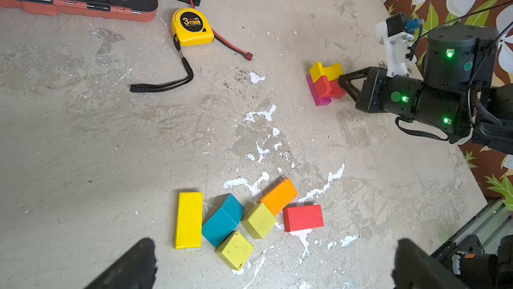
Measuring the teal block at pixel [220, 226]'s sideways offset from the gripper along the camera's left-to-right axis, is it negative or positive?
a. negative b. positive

a

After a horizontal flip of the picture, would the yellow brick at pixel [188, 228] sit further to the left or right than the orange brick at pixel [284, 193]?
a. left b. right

b

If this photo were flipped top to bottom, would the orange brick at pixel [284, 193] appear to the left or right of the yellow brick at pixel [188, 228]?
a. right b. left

a

